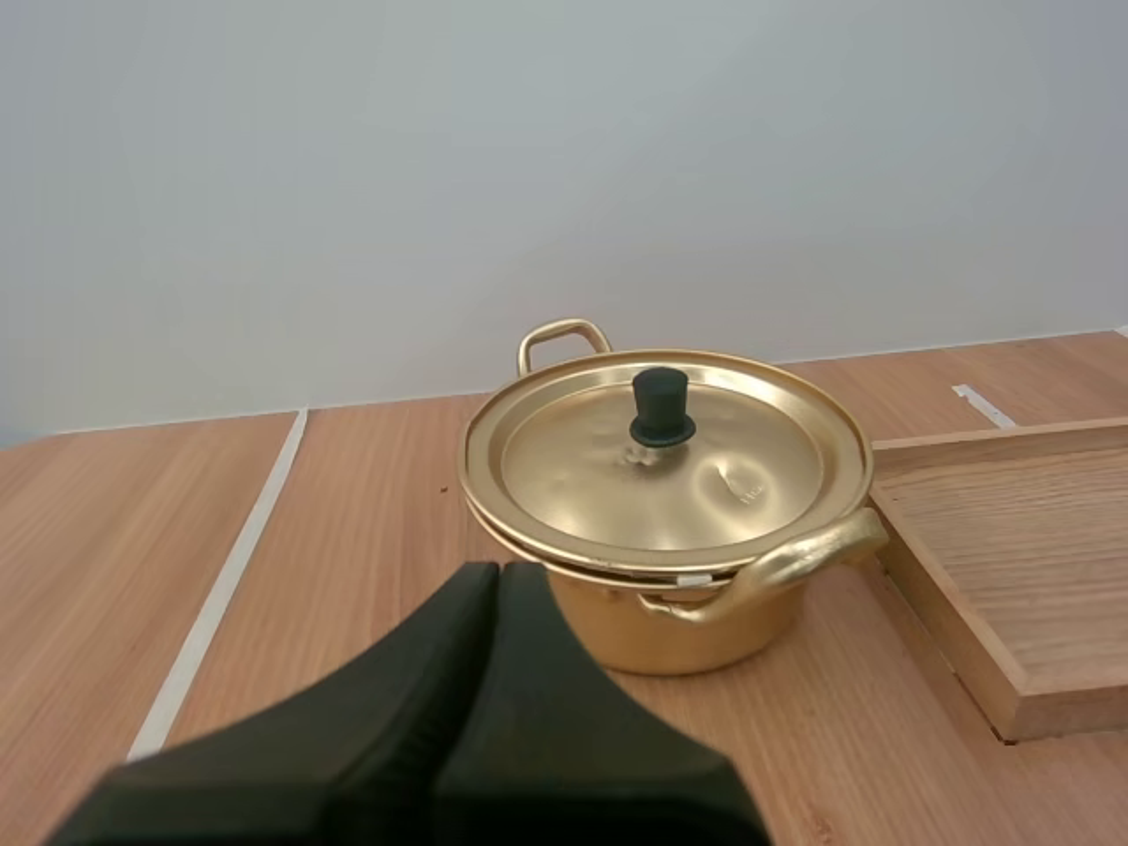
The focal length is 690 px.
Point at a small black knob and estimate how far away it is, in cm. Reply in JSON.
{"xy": [661, 406], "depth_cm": 27.3}
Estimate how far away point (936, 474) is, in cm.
36.2
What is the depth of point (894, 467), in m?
0.37
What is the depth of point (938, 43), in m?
0.40
